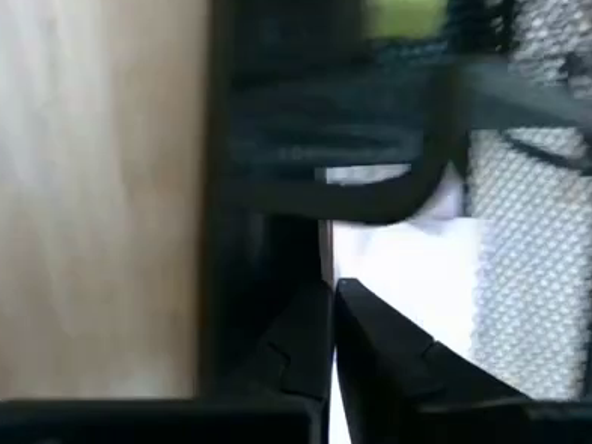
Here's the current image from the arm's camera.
Q1. As seen in the photo, which lies farther from the camera: the spot at pixel (208, 128) or the spot at pixel (79, 24)? Tell me briefly.
A1. The spot at pixel (208, 128) sits farther back.

Q2. What's the depth of the spot at pixel (139, 240) in this frame? (Unit: millimeters) Tell me briefly.
A2. Estimated at 103 mm.

Q3. Range to the spot at pixel (59, 292)? (Unit: millimeters) Tell me briefly.
A3. The camera is 93 mm from the spot at pixel (59, 292).

Q4. Straight-line distance, the spot at pixel (324, 44) to the spot at pixel (103, 164)? (Unit: millimeters) Tell me briefly.
A4. They're about 54 mm apart.

Q5. What distance is the spot at pixel (85, 115) from the camera at? (Unit: millimeters) Tell me briefly.
A5. Depth: 89 mm.

